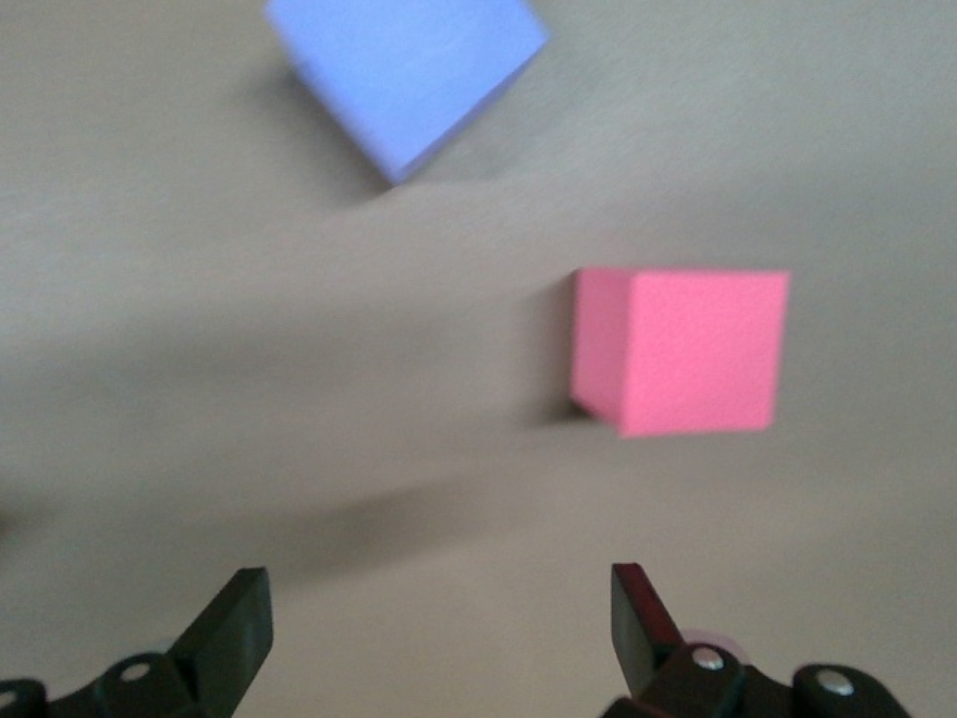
If this photo were printed on thin paper and viewed from the printed side, on which side would the pink block at (676, 344) be: left or right?

right

If the image were flipped left-to-right, on which side of the blue cube at (404, 71) would the pink block at (676, 344) be, right or left?

left

If a horizontal line sweeps up the photo from its bottom edge, which would it touch first, the blue cube at (404, 71) or the pink block at (676, 344)?

the pink block

If objects were handed over in order from the top of the image to the bottom, which of the pink block at (676, 344) or the blue cube at (404, 71) would be handed over last?

the pink block

